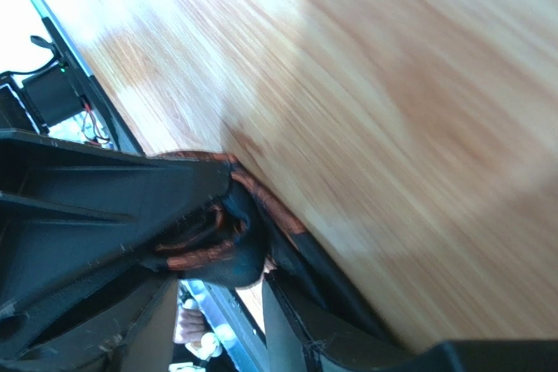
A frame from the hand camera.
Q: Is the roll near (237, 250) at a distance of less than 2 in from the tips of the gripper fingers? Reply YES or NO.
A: YES
